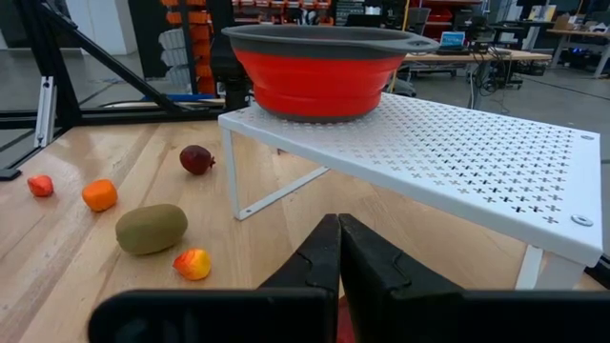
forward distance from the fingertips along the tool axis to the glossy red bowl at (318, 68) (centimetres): 16.5
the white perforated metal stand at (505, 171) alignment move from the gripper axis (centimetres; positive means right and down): 13.4, 2.1
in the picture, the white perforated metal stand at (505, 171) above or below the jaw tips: above
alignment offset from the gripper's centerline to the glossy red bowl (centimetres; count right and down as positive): -0.1, -4.8
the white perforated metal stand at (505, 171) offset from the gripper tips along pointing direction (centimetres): 11.4
